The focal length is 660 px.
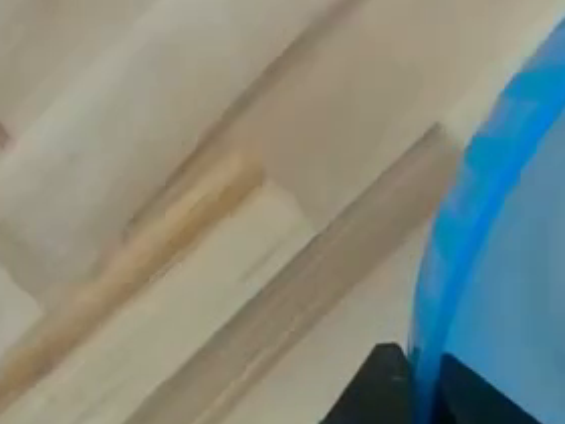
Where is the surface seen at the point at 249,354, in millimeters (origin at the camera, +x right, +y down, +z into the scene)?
(-11, 49, 225)

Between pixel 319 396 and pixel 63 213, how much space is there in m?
0.105

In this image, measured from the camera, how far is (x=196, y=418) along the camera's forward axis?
228 millimetres

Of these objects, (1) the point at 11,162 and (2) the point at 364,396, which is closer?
(2) the point at 364,396

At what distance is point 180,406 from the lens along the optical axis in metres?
0.228

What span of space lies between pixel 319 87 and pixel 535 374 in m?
0.118

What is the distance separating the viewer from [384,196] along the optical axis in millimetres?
218

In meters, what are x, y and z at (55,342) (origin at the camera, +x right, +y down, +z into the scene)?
(-0.075, 0.044, 0.226)

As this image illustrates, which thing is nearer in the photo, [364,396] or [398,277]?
[364,396]

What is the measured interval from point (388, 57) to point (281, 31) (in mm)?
35

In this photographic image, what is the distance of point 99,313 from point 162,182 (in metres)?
0.049

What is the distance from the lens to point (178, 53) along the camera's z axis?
0.702ft

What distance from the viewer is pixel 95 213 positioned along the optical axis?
0.220 m

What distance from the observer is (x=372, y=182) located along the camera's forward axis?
21.8 cm

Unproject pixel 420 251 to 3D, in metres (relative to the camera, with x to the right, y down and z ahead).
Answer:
(0.048, 0.013, 0.220)

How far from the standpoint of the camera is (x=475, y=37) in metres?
0.211

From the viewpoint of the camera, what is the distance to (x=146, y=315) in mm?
224

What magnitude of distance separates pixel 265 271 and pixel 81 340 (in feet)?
0.215

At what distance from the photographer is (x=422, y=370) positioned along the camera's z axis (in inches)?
3.57

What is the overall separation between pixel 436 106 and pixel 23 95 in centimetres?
13.0

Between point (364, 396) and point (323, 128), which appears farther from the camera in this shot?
point (323, 128)
